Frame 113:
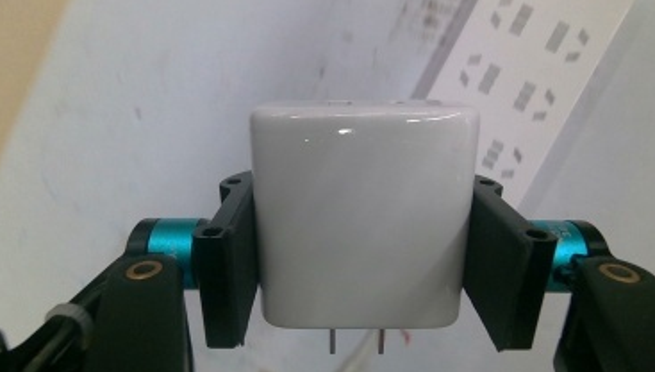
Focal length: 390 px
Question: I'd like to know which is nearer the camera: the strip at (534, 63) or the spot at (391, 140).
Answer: The spot at (391, 140)

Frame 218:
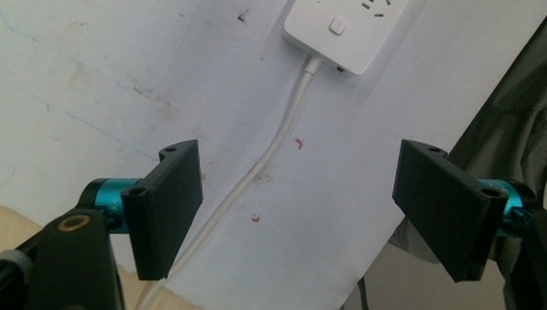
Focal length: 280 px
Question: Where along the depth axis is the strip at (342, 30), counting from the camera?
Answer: 0.244 meters

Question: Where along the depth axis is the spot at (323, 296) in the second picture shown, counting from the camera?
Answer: 0.326 meters

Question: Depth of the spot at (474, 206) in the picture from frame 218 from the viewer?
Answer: 0.071 meters

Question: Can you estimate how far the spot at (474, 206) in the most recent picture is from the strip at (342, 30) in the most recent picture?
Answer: 0.212 meters

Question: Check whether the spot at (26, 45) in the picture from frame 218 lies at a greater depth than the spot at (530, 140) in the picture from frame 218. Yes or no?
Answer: No

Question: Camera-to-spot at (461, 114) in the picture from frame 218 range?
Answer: 0.288 meters

